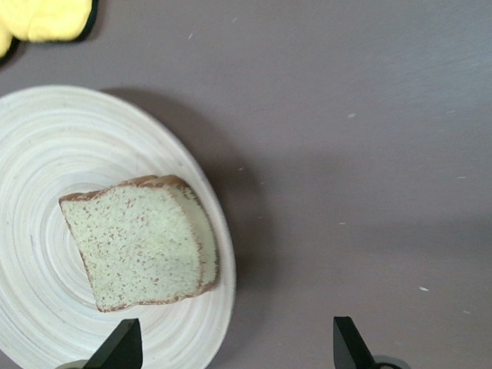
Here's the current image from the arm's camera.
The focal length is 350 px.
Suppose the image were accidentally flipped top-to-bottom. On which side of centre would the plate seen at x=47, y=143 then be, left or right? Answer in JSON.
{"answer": "left"}
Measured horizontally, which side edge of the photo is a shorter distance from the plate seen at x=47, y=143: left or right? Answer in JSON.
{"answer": "left"}
